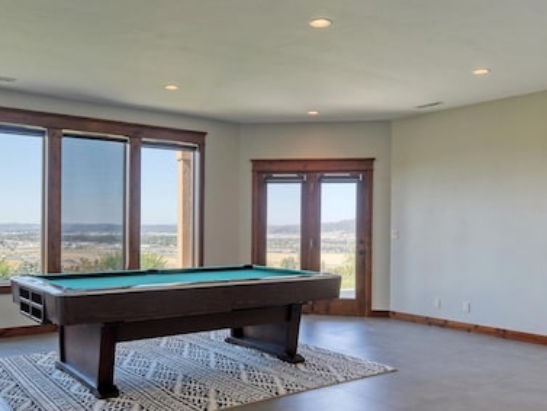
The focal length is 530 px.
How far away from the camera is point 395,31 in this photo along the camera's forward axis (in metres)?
4.25

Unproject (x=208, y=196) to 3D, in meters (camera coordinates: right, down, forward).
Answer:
(-0.95, -0.12, 7.62)

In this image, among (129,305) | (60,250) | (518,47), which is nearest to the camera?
(129,305)

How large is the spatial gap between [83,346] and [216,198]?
3831 mm

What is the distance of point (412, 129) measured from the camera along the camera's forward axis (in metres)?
7.64

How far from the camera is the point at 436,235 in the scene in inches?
287

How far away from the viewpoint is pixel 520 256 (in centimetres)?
641

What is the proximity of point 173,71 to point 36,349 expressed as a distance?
124 inches

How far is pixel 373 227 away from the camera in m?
7.87

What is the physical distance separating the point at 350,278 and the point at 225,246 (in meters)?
1.90

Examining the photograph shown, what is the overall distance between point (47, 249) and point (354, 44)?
416cm

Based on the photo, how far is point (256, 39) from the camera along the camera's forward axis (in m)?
4.41

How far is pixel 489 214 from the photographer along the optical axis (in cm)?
673

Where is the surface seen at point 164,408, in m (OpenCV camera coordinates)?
(-0.77, 1.44, 3.64)

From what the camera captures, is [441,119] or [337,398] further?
[441,119]

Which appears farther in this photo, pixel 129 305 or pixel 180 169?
pixel 180 169

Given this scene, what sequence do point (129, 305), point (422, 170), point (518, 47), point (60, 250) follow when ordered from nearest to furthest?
point (129, 305)
point (518, 47)
point (60, 250)
point (422, 170)

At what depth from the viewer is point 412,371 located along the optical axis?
190 inches

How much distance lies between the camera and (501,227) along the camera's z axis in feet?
21.7

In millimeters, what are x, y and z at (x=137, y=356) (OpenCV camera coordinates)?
(-1329, 1470, 5025)

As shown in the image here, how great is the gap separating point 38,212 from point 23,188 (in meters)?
0.33

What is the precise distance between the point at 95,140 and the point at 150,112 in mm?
845

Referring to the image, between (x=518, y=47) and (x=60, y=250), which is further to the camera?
(x=60, y=250)
